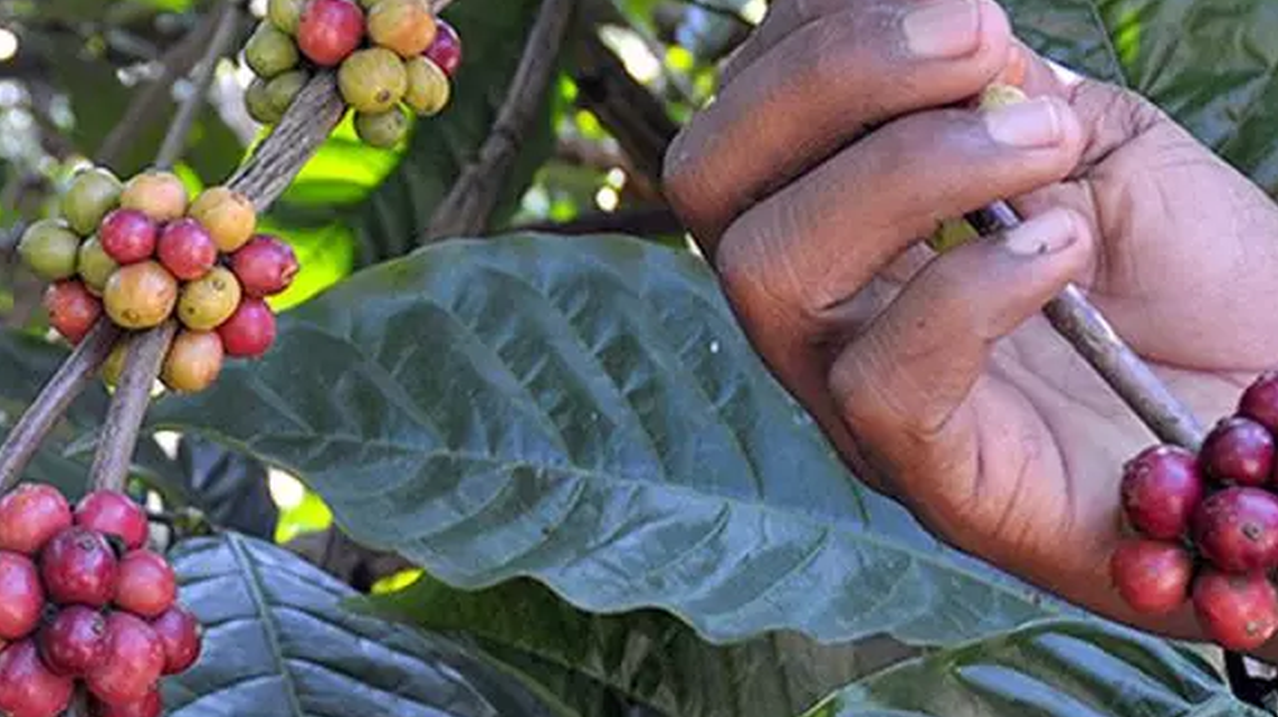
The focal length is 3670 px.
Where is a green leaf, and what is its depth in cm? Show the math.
Pixel: (593, 447)
Edges: (280, 342), (1035, 599)
Size in pixels = √((1035 − 280)² + (599 − 342)²) = 798 px
Real size ≈ 15.3 cm
Depth = focal length × real size / size in pixels = 3670 × 15.3 / 798 = 70.4 cm
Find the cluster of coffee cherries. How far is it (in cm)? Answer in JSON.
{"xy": [5, 597], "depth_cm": 51.2}
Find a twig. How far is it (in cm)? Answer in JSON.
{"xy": [1086, 320], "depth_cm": 53.9}
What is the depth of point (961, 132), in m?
0.594
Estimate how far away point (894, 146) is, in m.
0.604
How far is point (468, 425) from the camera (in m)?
0.698
